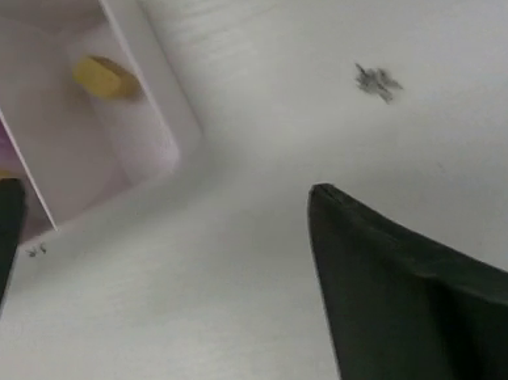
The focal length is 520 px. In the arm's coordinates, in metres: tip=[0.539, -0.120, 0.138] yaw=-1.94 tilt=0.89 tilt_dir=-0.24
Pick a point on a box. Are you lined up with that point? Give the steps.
Box: pixel (156, 80)
Going straight down, the gripper lands at: (208, 167)
Offset right in the image ≈ -0.015 m
Offset up in the image ≈ 0.038 m
Image right, in the arm's axes = (cos(yaw), sin(yaw)) = (cos(-1.94), sin(-1.94)) = (-0.361, -0.933)
Image up, in the arm's axes = (-sin(yaw), cos(yaw)) = (0.933, -0.361)
Move = offset right × image right + offset up × image up = -0.015 × (-0.361, -0.933) + 0.038 × (0.933, -0.361) = (0.041, 0.000) m
Target = tip + move = (0.539, -0.120) + (0.041, 0.000) = (0.580, -0.120) m
Distance to move = √(0.041² + 0.000²) = 0.041 m
Lined up (within 0.02 m)? 0.041 ≥ 0.02, so no
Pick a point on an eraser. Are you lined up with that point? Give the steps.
Eraser: pixel (105, 77)
Going straight down, the gripper lands at: (208, 167)
Offset right in the image ≈ -0.046 m
Offset up in the image ≈ 0.042 m
Image right, in the arm's axes = (cos(yaw), sin(yaw)) = (cos(-1.94), sin(-1.94)) = (-0.361, -0.933)
Image up, in the arm's axes = (-sin(yaw), cos(yaw)) = (0.933, -0.361)
Move = offset right × image right + offset up × image up = -0.046 × (-0.361, -0.933) + 0.042 × (0.933, -0.361) = (0.056, 0.028) m
Target = tip + move = (0.539, -0.120) + (0.056, 0.028) = (0.595, -0.092) m
Distance to move = √(0.056² + 0.028²) = 0.063 m
Lined up (within 0.02 m)? 0.063 ≥ 0.02, so no
